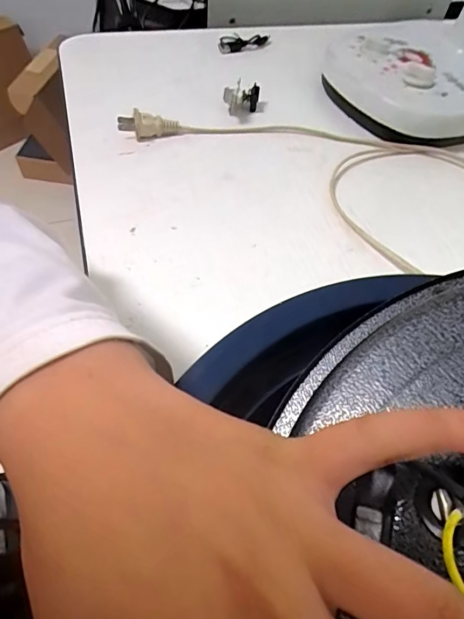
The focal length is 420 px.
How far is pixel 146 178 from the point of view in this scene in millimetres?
361

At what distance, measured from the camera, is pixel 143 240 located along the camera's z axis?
1.079ft

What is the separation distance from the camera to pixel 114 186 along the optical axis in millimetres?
354

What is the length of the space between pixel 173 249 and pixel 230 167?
11.2 centimetres

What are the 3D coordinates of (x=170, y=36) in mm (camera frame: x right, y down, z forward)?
(-77, -342, 528)

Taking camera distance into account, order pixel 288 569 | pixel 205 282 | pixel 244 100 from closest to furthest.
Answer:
1. pixel 288 569
2. pixel 205 282
3. pixel 244 100

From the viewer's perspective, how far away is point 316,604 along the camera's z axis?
9.4cm

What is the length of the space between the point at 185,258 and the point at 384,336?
0.184 meters

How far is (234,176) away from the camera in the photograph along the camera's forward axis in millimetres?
381

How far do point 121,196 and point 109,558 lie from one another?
11.69 inches

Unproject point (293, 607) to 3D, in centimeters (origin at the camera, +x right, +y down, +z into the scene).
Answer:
(1.4, 6.6, 9.3)

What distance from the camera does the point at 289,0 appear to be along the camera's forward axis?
0.633 metres

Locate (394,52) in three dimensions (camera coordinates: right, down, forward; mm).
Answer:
(168, -266, 435)

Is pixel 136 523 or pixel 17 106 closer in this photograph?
pixel 136 523

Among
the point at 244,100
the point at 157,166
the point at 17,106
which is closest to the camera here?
the point at 157,166

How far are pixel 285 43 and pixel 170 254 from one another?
1.242 feet

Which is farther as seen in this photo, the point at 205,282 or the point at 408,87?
the point at 408,87

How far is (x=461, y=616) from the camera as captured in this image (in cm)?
8.5

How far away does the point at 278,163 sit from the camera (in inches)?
15.38

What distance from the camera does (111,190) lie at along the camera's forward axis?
0.351m

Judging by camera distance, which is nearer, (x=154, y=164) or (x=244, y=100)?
(x=154, y=164)

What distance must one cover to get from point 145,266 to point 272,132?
211mm

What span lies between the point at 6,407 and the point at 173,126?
340 mm
